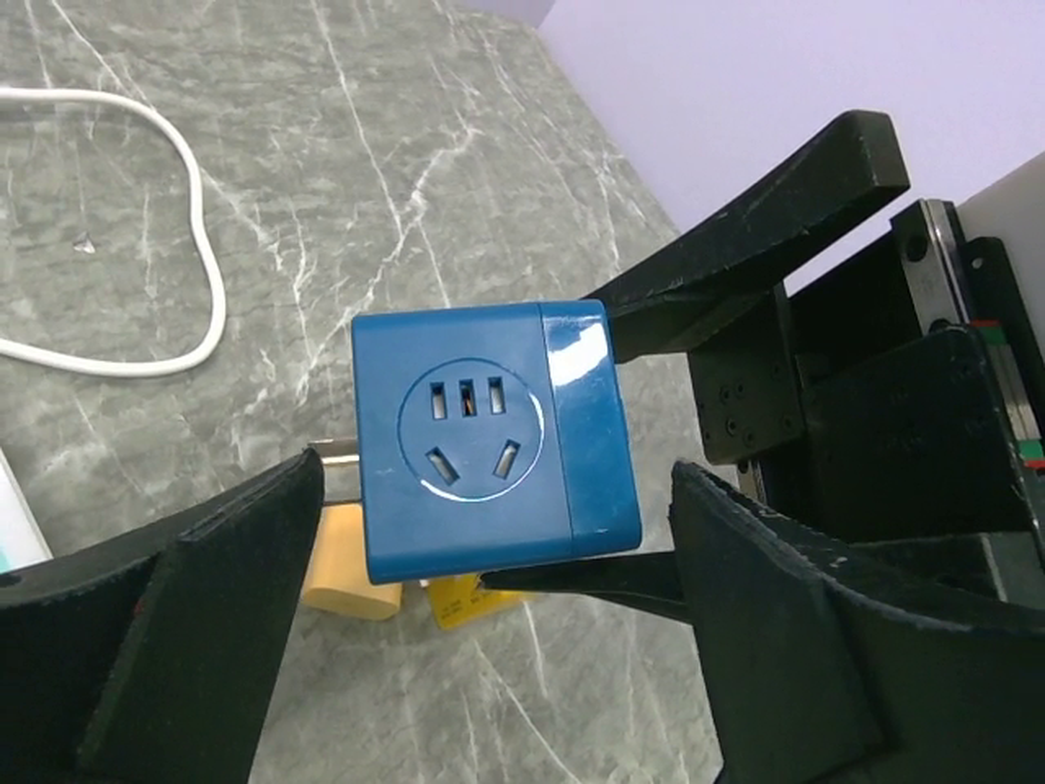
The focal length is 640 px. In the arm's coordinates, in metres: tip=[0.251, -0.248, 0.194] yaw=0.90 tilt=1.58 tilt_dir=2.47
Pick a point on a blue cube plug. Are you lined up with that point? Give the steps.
Blue cube plug: pixel (495, 458)
Going straight down, the gripper lands at: (494, 472)
Offset right in the image: about -0.006 m
Offset up in the image: about -0.005 m (as if seen from straight overhead; perspective puts the point's pixel above the landing spot)
Image right, in the arm's axes = (cos(yaw), sin(yaw)) = (cos(0.90), sin(0.90)) = (0.622, 0.783)
Image up, in the arm's axes = (-sin(yaw), cos(yaw)) = (-0.783, 0.622)
Move = offset right * image right + offset up * image up = -0.006 * (0.622, 0.783) + (-0.005) * (-0.783, 0.622) = (0.000, -0.008) m
Target = tip + move = (0.251, -0.248) + (0.000, -0.008) = (0.251, -0.256) m
Distance to move = sqrt(0.000^2 + (-0.008)^2) = 0.008 m
Lined up (within 0.02 m)? 0.008 < 0.02, so yes
